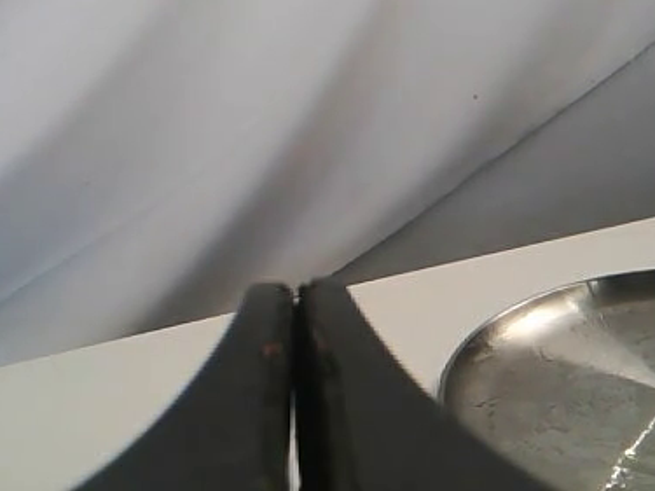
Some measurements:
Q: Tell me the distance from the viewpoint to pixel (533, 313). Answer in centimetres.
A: 44.8 cm.
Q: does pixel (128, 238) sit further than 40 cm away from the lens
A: Yep.
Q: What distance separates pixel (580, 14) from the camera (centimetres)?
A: 68.6 cm.
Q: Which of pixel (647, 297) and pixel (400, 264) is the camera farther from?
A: Pixel (400, 264).
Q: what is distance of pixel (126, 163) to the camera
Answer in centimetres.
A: 68.9 cm.
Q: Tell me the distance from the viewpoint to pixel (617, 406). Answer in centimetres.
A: 37.2 cm.
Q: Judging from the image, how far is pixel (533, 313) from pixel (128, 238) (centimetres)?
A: 38.5 cm.
